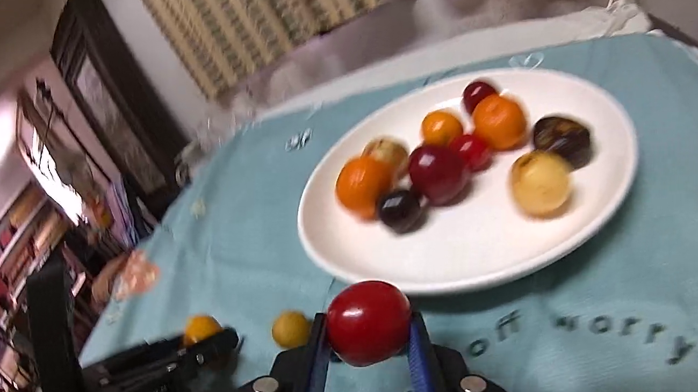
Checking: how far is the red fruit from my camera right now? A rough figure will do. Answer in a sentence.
The red fruit sits about 109 millimeters away.
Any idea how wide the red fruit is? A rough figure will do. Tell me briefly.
Maybe 30 millimeters.
